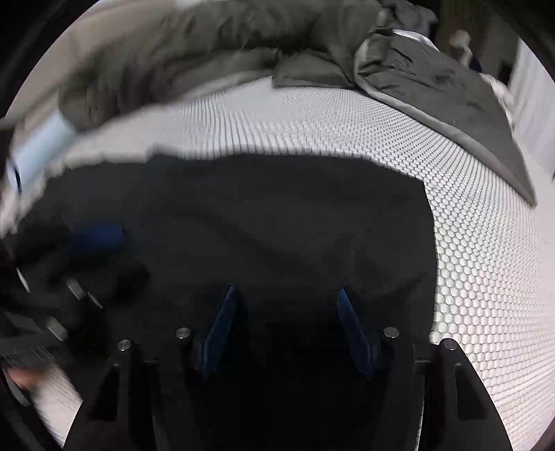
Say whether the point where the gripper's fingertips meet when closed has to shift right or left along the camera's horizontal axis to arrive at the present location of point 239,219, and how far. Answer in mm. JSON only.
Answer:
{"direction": "left", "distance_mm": 38}

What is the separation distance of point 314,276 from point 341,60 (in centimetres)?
51.5

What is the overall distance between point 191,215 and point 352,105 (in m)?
0.364

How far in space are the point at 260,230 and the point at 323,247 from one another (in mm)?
48

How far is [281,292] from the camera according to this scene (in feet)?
0.436

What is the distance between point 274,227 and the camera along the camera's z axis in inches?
6.25

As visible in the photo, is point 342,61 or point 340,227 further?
point 342,61

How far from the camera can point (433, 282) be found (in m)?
0.139

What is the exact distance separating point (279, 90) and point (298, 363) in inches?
19.20

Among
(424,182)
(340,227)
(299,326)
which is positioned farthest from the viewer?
(424,182)

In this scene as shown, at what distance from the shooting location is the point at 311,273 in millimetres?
141

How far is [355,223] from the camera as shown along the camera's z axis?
0.165 metres

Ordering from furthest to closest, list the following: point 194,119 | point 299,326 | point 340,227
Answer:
point 194,119 > point 340,227 > point 299,326

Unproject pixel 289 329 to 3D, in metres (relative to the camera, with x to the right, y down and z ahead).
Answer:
(0.002, 0.055, 0.119)

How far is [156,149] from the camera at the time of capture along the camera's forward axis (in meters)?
0.273

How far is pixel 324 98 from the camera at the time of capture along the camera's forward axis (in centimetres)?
36.3

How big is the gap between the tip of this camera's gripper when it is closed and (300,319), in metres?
0.017

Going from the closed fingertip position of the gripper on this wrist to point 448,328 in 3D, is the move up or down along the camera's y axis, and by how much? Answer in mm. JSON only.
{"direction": "down", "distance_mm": 38}

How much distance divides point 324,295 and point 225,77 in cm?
53.4

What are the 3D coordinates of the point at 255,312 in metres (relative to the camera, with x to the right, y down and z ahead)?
(-0.019, 0.046, 0.124)

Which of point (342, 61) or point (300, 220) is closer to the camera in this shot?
point (300, 220)

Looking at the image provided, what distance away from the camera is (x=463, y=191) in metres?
0.216

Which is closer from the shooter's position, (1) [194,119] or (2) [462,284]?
(2) [462,284]

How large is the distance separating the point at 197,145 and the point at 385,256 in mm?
278

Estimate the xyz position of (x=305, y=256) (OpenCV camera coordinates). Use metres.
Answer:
(0.013, 0.014, 0.146)

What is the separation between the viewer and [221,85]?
0.402 metres

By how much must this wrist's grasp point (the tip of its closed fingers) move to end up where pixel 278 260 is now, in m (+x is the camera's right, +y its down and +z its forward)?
(-0.007, -0.020, 0.015)
